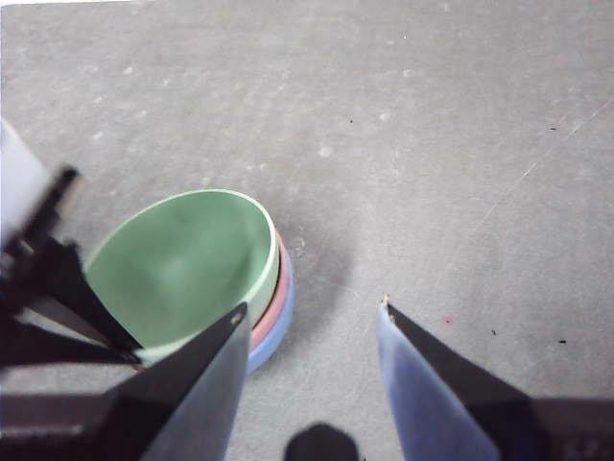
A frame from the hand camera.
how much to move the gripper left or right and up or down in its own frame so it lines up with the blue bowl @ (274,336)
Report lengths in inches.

Shift 1.1 in to the left and 4.5 in down.

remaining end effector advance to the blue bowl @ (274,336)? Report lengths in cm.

15.1 cm in the pointing direction.

